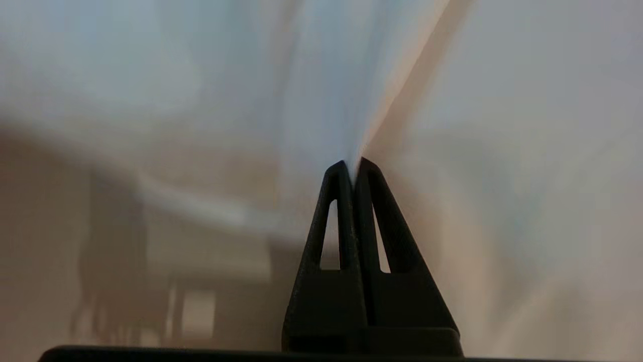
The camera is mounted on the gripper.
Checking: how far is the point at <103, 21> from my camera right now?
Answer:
I'd say 19.5 cm.
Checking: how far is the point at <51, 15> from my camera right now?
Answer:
I'd say 19.3 cm.
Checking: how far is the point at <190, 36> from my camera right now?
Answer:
I'd say 19.3 cm.
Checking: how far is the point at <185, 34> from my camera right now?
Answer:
I'd say 19.5 cm.
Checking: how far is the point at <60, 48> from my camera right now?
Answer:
I'd say 20.1 cm.
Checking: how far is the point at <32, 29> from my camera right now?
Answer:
I'd say 19.5 cm.
